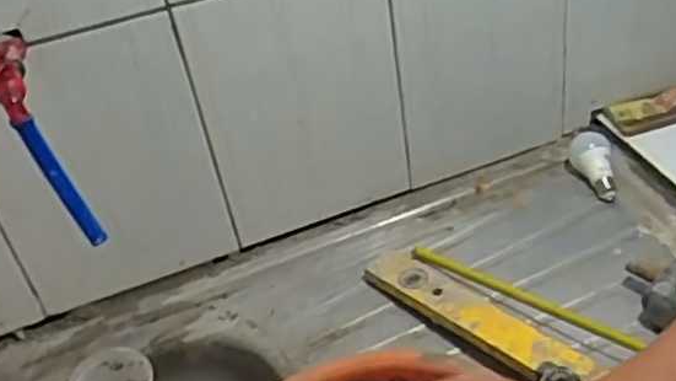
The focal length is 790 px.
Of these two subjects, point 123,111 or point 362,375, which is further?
point 123,111

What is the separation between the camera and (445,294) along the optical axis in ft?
3.126

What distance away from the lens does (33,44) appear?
845 mm

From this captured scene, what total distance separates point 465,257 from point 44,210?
1.702 feet

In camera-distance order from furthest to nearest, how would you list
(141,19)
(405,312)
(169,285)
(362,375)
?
(169,285) > (405,312) > (141,19) > (362,375)

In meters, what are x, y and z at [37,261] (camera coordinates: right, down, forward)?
(-0.366, 0.086, 1.002)

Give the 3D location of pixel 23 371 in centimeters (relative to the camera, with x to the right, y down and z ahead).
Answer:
(-37.9, 21.9, 99.9)

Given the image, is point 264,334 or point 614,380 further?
point 264,334

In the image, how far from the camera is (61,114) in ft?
2.958

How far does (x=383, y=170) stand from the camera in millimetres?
1123

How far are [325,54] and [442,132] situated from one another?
0.251m

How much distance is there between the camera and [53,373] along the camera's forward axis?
3.296ft

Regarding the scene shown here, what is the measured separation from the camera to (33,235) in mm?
980

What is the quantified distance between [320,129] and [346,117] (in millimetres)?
40

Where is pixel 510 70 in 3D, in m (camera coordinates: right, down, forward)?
(0.259, -0.179, 1.163)

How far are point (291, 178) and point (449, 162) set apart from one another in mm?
259

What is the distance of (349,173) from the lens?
1.105 metres

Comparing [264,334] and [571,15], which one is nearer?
[264,334]

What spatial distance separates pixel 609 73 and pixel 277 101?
55.3 centimetres

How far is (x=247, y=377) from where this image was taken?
3.384 ft

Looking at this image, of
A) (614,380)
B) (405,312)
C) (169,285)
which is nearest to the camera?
(614,380)

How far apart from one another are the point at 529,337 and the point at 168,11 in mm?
533

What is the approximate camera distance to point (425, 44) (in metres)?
1.072
